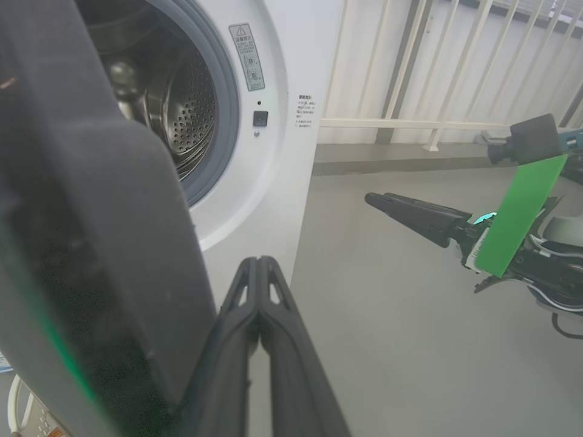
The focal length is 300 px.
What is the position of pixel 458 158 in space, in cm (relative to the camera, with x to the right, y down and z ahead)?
(87.6, -31.9, 163.0)

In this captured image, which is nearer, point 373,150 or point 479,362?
point 479,362

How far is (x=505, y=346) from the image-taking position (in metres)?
0.735

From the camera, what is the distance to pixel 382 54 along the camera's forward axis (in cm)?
130.7

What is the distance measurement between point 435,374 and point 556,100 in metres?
1.793

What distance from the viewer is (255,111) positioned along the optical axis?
41.6 cm

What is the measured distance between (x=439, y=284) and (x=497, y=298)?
0.503 ft

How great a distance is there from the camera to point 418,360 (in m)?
0.673

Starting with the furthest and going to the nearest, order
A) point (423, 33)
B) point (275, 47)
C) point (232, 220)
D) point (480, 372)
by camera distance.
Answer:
point (423, 33) → point (480, 372) → point (232, 220) → point (275, 47)

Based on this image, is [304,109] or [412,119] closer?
[304,109]

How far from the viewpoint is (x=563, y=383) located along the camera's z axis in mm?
672

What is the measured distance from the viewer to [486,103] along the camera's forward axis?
1512 mm

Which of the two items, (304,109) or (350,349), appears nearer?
(304,109)

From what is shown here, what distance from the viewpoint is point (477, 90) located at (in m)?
1.453

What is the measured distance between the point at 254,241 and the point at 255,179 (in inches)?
4.47

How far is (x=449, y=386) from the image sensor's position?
63.2 cm

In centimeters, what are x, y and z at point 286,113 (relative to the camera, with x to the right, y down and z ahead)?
(-0.8, -15.0, 42.6)

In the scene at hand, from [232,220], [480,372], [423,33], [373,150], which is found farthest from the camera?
[373,150]

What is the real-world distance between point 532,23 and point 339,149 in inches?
39.33

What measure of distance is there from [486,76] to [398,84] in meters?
0.423

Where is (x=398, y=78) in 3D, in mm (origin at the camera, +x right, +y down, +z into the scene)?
(478, -629, 1358)

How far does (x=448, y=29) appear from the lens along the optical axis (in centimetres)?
124.6

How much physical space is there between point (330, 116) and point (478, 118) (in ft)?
2.585
